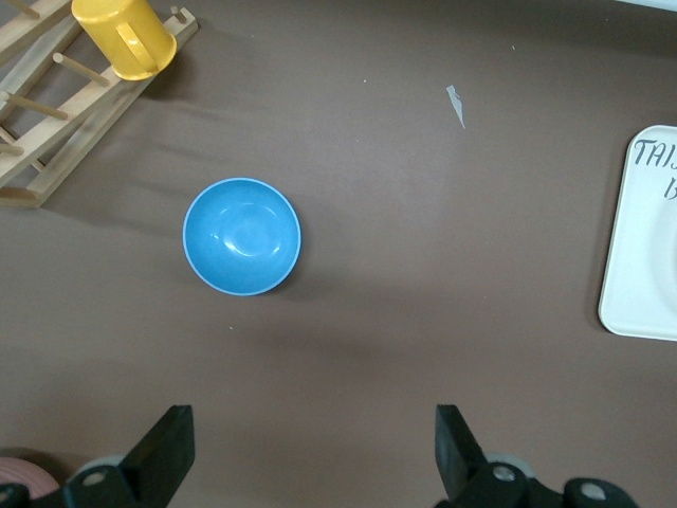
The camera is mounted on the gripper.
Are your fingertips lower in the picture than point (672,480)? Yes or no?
no

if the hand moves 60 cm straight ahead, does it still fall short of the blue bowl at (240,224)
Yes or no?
no

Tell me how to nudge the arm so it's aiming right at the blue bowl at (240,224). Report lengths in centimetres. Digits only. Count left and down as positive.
[+11.4, -7.4]

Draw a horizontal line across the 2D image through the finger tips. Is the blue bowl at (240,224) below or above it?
above

